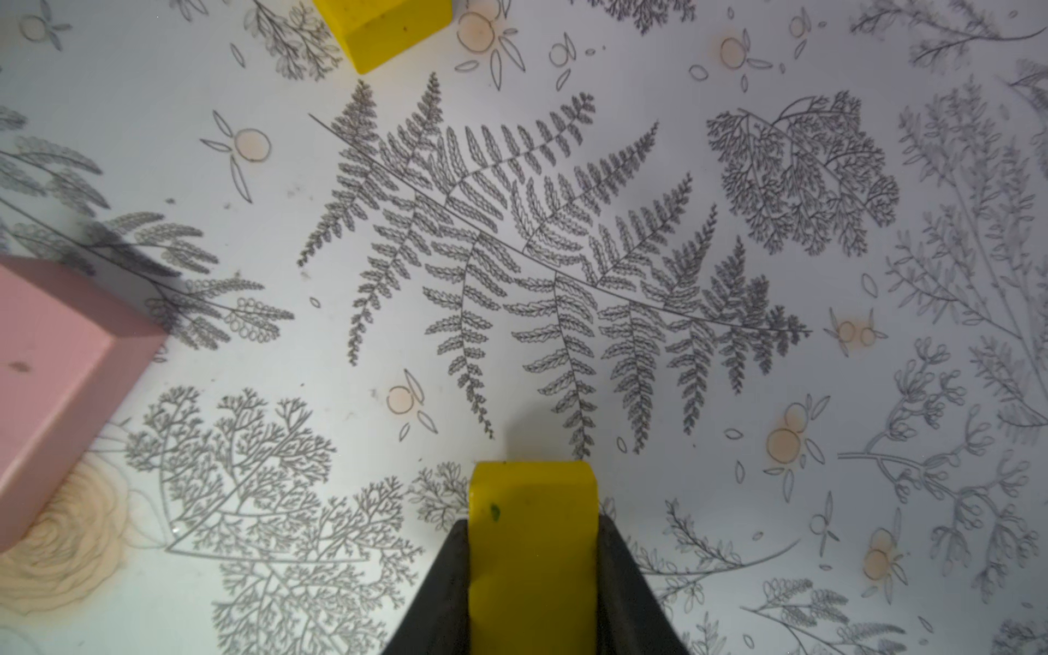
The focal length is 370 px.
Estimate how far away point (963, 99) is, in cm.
13.4
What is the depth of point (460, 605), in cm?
7.8
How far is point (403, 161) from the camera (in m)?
0.10
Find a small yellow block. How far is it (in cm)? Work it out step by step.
Position in the image: (533, 501)
Edges: (469, 558), (596, 558)
Span in the image = 596 − 469 = 127 px
Actual span ≈ 2.7 cm
Depth = focal length × actual span ÷ span in the image = 370 × 2.7 ÷ 127 = 7.9 cm
